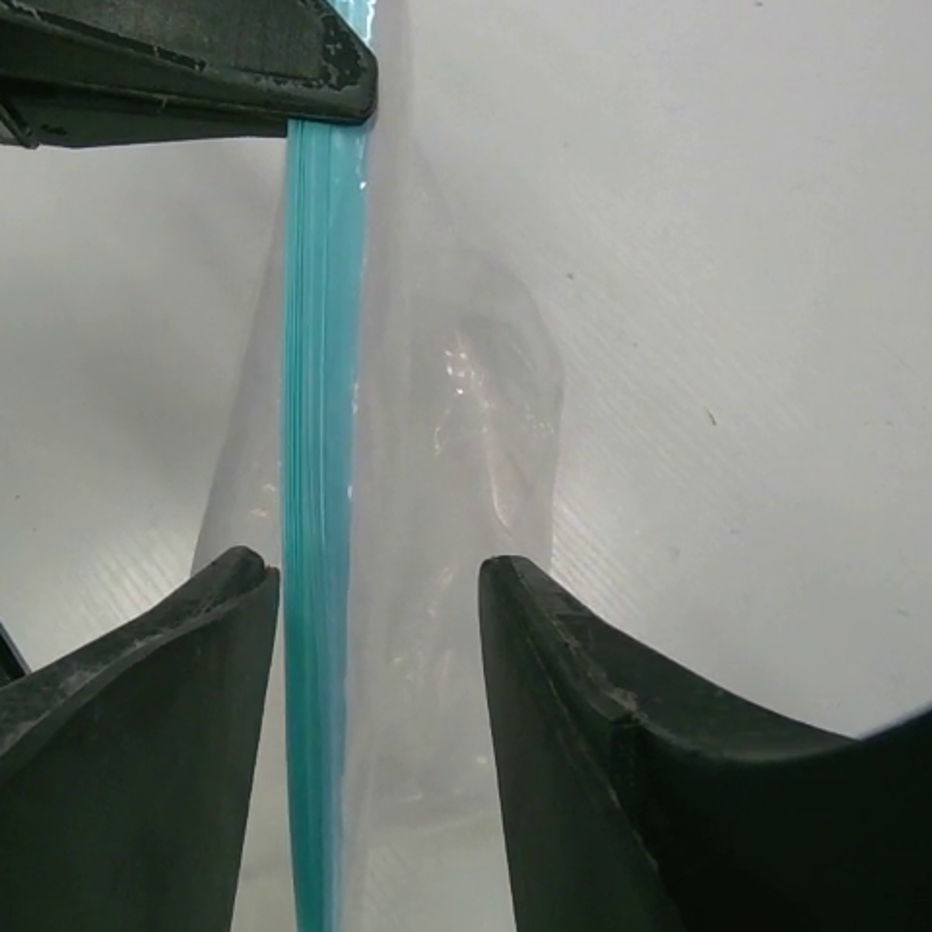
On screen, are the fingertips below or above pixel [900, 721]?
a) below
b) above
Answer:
b
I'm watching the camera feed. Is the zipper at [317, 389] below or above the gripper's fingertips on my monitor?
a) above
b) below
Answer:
a
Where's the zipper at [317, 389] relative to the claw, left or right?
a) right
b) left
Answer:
b
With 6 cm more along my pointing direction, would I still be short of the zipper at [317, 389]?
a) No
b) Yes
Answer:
a
